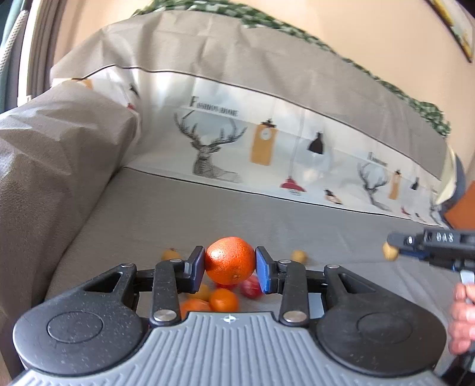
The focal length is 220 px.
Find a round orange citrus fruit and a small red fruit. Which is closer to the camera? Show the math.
Round orange citrus fruit: at (230, 259), depth: about 13.7 cm
Small red fruit: at (249, 287), depth: about 27.0 cm
Compare the depths: 13.7 < 27.0
Answer: round orange citrus fruit
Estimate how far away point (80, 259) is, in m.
0.215
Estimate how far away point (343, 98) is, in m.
0.583
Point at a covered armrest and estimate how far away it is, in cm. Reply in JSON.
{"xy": [63, 144], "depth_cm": 19.3}
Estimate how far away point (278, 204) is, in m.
0.507
